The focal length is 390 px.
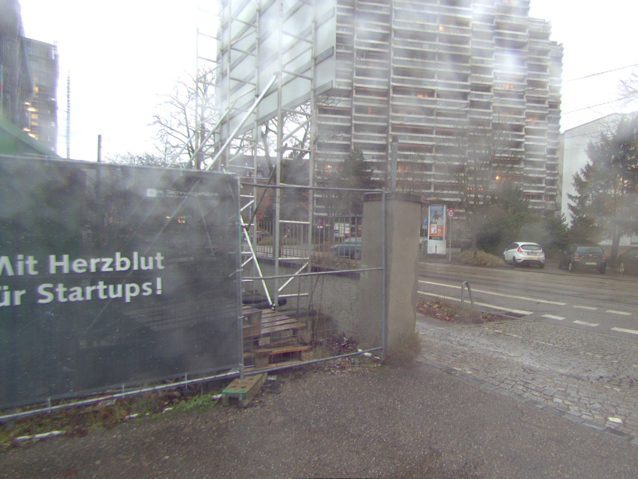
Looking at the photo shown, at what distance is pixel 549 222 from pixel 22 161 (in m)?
32.7

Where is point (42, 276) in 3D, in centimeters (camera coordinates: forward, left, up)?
(306, 206, -26)

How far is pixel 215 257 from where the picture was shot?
9132 millimetres

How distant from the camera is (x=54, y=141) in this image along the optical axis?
62960 millimetres

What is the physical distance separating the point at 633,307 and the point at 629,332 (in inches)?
106

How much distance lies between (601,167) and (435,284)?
56.6 ft

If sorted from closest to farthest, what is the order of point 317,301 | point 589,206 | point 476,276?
point 317,301
point 476,276
point 589,206

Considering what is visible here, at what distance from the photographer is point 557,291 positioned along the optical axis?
11263mm

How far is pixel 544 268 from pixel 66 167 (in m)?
21.2

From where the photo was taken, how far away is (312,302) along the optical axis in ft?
19.8

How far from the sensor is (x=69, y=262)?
3135 mm

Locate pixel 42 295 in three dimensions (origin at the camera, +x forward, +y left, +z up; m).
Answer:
(3.04, 2.06, -0.40)

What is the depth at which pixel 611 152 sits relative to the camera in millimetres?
22318

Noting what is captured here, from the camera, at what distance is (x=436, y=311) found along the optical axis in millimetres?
7926

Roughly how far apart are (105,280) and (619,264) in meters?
24.1

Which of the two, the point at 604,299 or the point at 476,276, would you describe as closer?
the point at 604,299

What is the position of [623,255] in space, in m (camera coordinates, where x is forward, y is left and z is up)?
(18.86, -15.30, -0.76)

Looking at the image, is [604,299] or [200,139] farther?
[604,299]

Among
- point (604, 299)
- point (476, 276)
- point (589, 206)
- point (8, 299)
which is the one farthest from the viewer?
point (589, 206)

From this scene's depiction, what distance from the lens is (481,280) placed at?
13997mm

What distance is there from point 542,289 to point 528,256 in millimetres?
12140

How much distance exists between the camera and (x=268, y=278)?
7.46 metres
